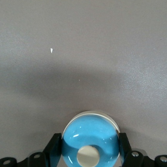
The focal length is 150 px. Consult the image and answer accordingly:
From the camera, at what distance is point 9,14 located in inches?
7.08

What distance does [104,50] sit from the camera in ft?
0.541

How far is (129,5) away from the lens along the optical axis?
0.160m

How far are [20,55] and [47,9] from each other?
0.197ft

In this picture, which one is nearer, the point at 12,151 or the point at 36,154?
the point at 36,154

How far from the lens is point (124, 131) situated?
16.4 cm

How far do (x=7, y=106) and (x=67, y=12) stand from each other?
0.414ft

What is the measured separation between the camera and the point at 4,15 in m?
0.181

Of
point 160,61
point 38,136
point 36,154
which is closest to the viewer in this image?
point 36,154

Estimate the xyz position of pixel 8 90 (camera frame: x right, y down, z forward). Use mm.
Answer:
(-85, 8, 182)

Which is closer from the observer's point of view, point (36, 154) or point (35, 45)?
point (36, 154)

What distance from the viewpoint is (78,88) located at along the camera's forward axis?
17.0 cm

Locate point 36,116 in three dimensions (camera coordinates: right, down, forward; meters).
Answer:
(-0.053, 0.038, 0.178)

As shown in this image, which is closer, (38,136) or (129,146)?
(129,146)

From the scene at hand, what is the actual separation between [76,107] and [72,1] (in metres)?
0.118

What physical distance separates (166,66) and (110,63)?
2.40 inches

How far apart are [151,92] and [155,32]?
6.5 cm

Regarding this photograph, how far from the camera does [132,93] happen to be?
16.1 cm

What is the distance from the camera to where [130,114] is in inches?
6.39

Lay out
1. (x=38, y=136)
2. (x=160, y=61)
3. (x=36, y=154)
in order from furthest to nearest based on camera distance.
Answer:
(x=38, y=136)
(x=160, y=61)
(x=36, y=154)

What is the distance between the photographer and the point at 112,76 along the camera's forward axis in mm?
164

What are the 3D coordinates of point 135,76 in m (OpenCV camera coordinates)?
(0.056, -0.008, 0.161)

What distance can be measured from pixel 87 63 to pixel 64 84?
3.5 cm
